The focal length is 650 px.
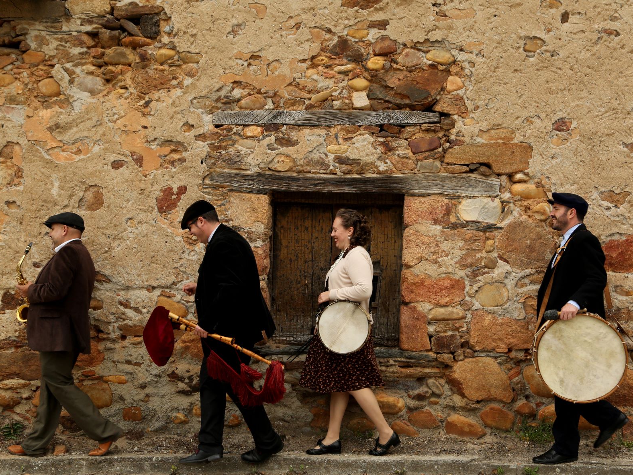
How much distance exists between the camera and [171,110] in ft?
14.8

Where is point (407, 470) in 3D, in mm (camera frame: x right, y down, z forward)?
(569, 1457, 4055)

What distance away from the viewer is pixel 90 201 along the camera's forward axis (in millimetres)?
4518

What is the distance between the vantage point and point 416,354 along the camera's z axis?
4446 mm

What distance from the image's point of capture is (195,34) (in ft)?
14.7

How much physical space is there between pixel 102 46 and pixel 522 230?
3158 millimetres

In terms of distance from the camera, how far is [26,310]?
436cm

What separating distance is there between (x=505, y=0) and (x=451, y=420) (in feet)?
9.36

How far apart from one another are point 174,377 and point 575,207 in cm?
288

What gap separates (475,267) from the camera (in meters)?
4.40

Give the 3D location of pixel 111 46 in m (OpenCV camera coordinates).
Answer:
(-1.44, -1.33, 4.53)

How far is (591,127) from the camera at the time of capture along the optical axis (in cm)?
430

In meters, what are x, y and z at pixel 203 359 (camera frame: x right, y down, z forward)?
(-0.76, 0.81, 4.35)

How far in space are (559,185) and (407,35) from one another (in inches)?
56.2

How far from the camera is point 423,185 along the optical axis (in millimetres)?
4403

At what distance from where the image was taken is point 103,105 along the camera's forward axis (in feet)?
14.8

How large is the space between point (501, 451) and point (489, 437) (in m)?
0.19

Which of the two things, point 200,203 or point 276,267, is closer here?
point 200,203

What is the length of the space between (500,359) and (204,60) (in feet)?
9.45
